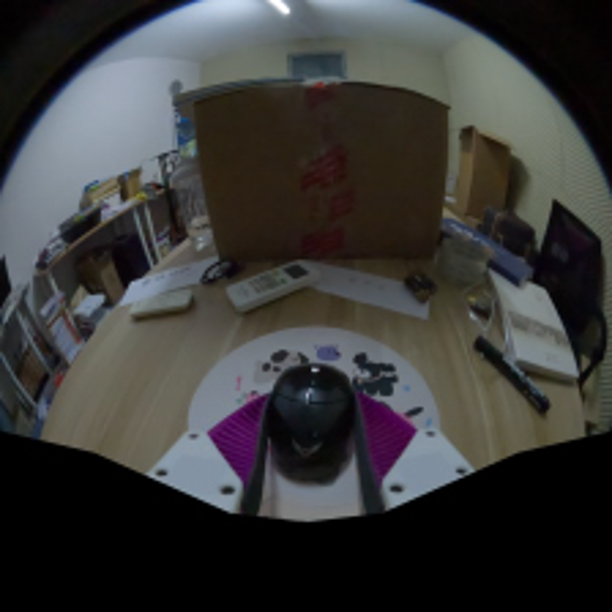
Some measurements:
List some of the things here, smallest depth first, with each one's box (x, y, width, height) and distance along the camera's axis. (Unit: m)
- large cardboard box: [194, 82, 254, 180], 0.319 m
- white remote control: [131, 290, 63, 30], 0.326 m
- small black object: [404, 273, 33, 30], 0.326 m
- white remote control: [227, 260, 93, 51], 0.329 m
- white paper sheet: [309, 262, 120, 58], 0.370 m
- small black object: [199, 260, 44, 24], 0.392 m
- clear plastic bottle: [169, 156, 44, 95], 0.405 m
- white paper sheet: [120, 257, 99, 49], 0.418 m

